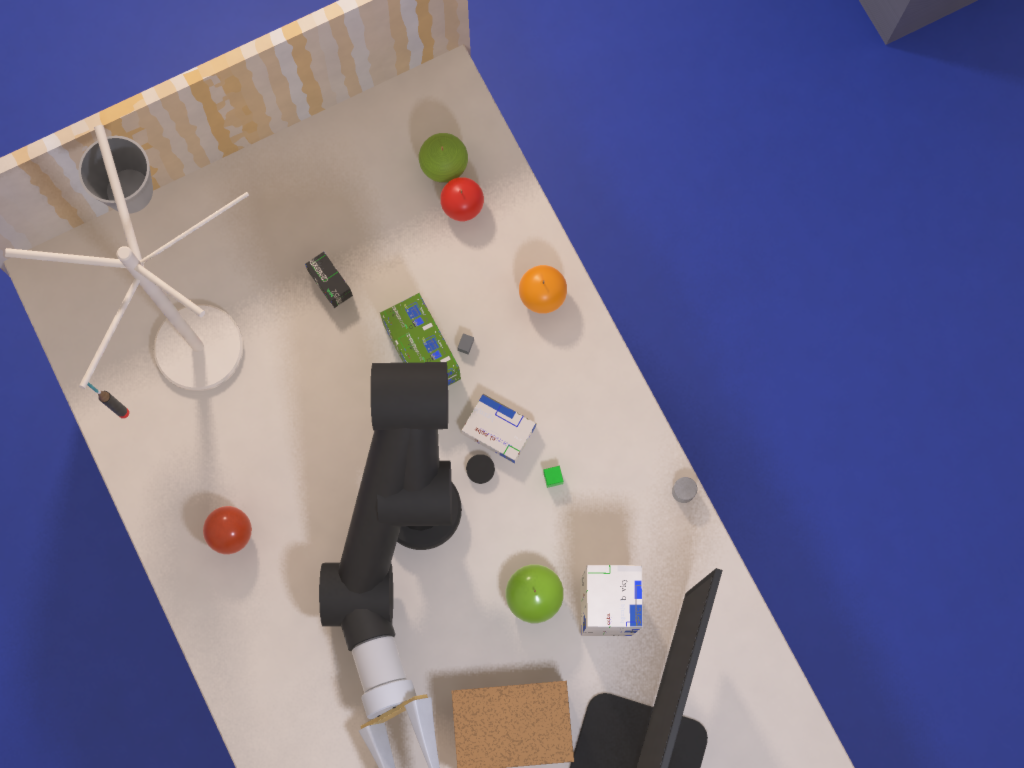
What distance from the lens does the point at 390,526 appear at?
82.28 inches

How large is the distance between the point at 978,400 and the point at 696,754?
3.479 feet

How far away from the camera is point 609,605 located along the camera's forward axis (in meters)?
2.047

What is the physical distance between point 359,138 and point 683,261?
2.676 feet

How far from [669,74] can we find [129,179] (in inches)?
52.14

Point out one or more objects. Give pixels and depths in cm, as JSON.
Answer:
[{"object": "ball", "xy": [227, 530], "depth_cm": 219.0}, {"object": "marker", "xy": [113, 404], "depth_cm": 198.4}]

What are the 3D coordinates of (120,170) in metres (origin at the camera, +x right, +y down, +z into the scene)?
(-0.498, -0.272, 2.041)

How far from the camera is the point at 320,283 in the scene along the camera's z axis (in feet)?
7.524

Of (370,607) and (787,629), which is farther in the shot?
(787,629)

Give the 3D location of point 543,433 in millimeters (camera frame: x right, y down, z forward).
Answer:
(45, 71, 2287)

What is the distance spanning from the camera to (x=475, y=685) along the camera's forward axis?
7.254 ft

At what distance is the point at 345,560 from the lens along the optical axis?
6.994ft

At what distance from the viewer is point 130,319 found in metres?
2.322

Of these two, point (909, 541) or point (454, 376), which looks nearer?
point (454, 376)

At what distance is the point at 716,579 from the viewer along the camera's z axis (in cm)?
184.0

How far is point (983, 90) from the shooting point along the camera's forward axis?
3.048 metres

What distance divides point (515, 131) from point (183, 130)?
3.059 feet

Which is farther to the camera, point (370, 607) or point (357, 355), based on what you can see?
point (357, 355)
